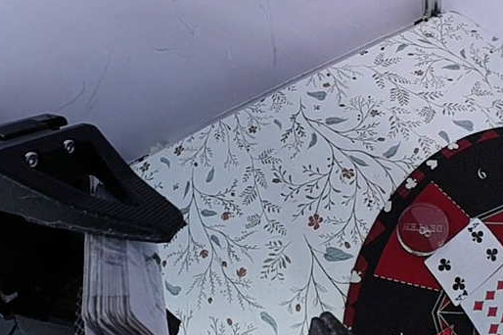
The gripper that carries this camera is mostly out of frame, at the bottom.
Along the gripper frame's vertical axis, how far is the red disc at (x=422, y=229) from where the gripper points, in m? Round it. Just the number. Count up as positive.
-0.11
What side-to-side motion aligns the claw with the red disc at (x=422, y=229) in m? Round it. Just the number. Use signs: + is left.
-0.23
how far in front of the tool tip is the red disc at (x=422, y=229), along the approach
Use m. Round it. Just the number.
0.18
